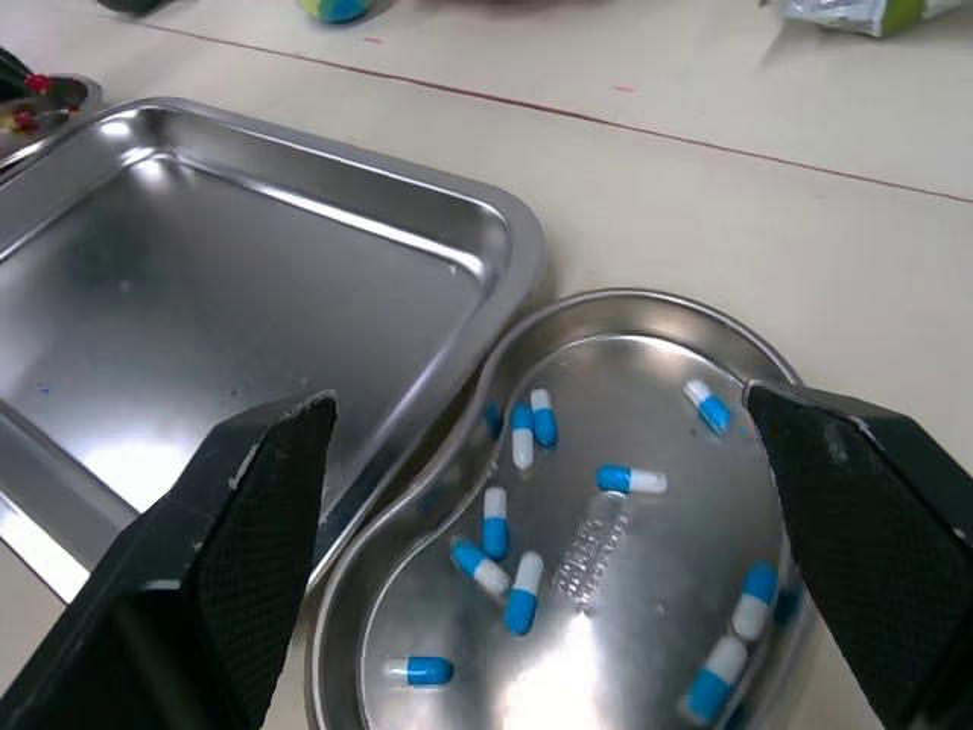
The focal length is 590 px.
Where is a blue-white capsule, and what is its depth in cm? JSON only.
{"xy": [545, 425], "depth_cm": 19.9}
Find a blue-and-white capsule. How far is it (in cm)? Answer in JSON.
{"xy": [522, 604], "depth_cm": 16.8}
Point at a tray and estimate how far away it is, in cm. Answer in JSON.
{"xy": [610, 657], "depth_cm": 16.1}
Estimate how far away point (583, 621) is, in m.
0.167
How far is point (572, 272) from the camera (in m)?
0.240
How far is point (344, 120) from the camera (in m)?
0.339
